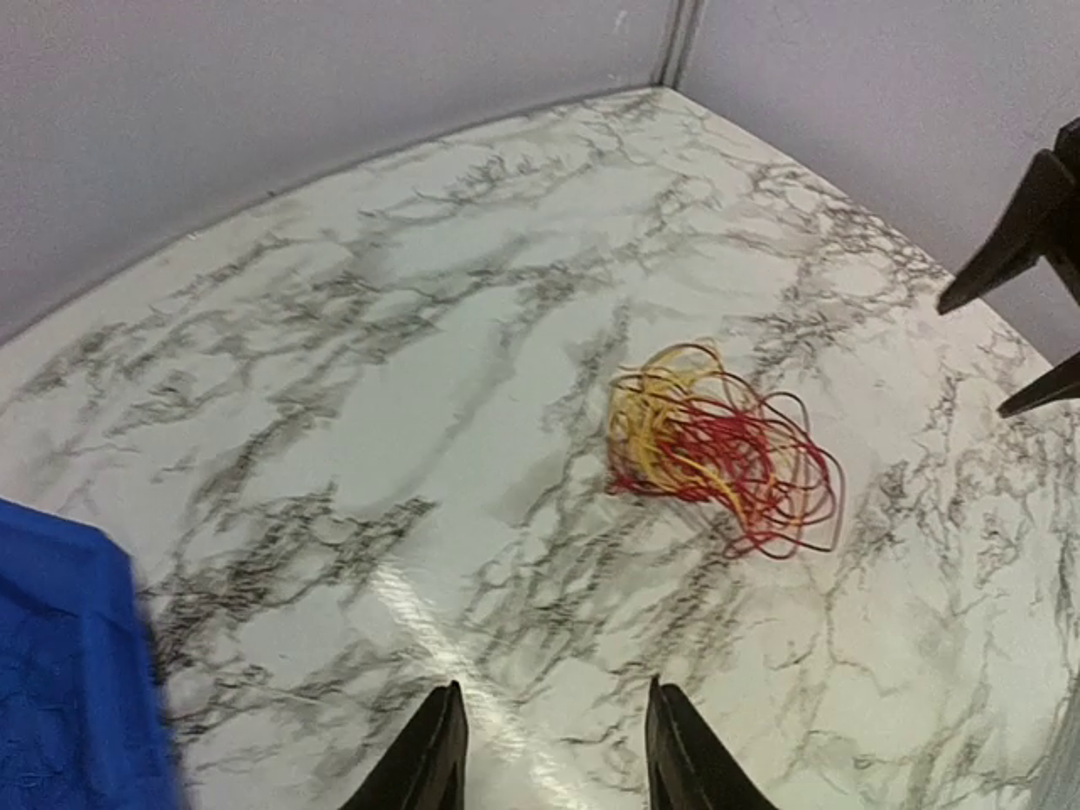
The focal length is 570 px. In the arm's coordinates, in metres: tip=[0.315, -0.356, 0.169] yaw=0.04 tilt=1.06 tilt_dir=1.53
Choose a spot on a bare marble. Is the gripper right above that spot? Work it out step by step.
Bare marble: at (328, 412)
Spot straight below the gripper: (506, 749)
Offset right in the image ≈ -0.108 m
Offset up in the image ≈ 0.173 m
Image right, in the arm's axes = (cos(yaw), sin(yaw)) = (cos(0.04), sin(0.04)) = (0.999, 0.040)
Image up, in the arm's axes = (-sin(yaw), cos(yaw)) = (-0.040, 0.999)
Move = offset right * image right + offset up * image up = -0.108 * (0.999, 0.040) + 0.173 * (-0.040, 0.999) = (-0.115, 0.169) m
Target = tip + move = (0.315, -0.356) + (-0.115, 0.169) = (0.200, -0.187) m
Length of the move = sqrt((-0.115)^2 + 0.169^2) = 0.204 m
Lined up (within 0.02 m)? 0.204 >= 0.02, so no
